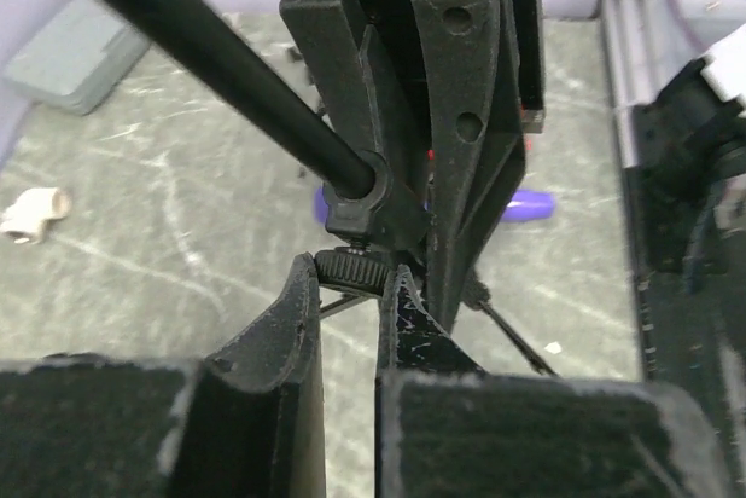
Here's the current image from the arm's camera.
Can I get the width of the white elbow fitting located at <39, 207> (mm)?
around 42 mm
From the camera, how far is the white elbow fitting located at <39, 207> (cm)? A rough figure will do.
around 55 cm
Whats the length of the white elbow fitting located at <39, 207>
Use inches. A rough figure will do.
around 3 in
